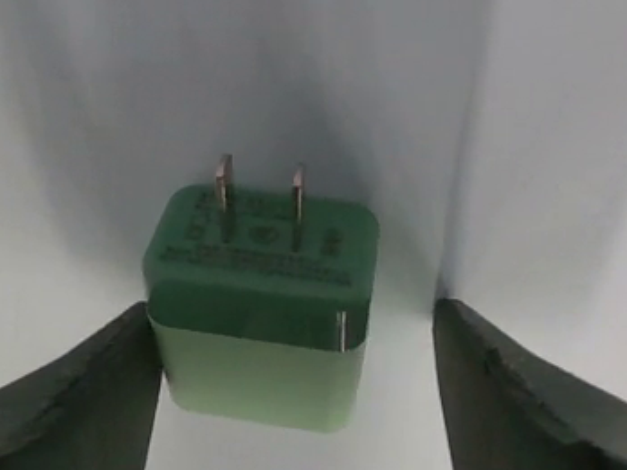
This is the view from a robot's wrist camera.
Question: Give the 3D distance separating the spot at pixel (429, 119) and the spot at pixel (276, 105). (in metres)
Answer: 0.027 m

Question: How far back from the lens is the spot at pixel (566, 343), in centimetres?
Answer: 15.7 cm

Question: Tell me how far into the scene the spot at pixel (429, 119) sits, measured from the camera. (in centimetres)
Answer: 12.4 cm

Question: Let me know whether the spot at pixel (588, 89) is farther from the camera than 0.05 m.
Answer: yes

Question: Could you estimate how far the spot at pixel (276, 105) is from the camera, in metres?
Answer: 0.126 m

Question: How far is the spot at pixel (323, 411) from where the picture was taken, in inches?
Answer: 5.5 in

